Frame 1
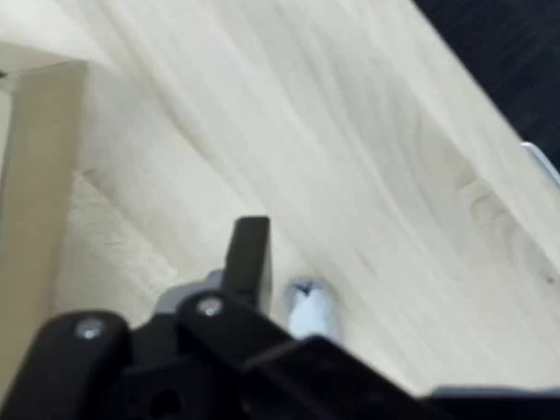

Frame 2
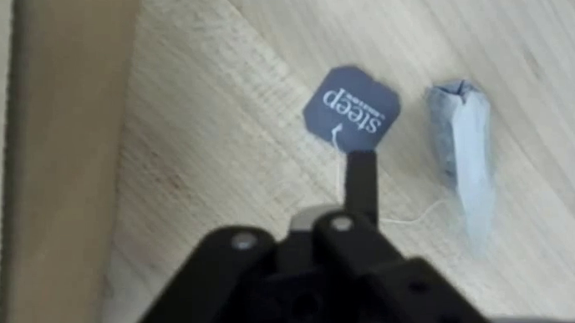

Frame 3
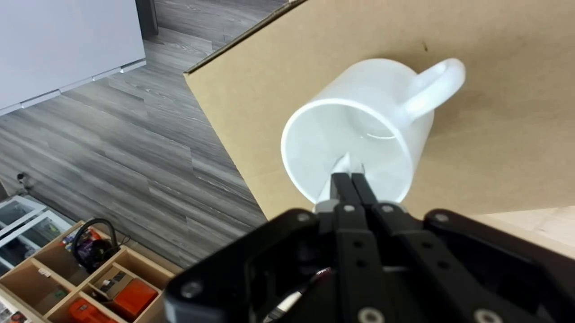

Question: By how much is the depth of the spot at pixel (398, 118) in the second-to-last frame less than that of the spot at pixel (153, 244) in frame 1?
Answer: 8.6 centimeters

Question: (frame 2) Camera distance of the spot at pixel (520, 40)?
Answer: 19.4 centimeters

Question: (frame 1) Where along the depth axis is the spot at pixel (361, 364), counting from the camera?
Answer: 9.4 centimeters

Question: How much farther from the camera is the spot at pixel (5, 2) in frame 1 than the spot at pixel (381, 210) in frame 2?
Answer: 4.6 centimeters

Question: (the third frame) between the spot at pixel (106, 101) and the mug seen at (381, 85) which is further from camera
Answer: the spot at pixel (106, 101)

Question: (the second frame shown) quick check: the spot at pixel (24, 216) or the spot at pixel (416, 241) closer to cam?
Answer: the spot at pixel (24, 216)

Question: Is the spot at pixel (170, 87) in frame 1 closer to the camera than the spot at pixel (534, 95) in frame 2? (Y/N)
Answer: N

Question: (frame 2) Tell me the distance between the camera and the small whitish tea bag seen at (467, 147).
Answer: 20.4 centimeters

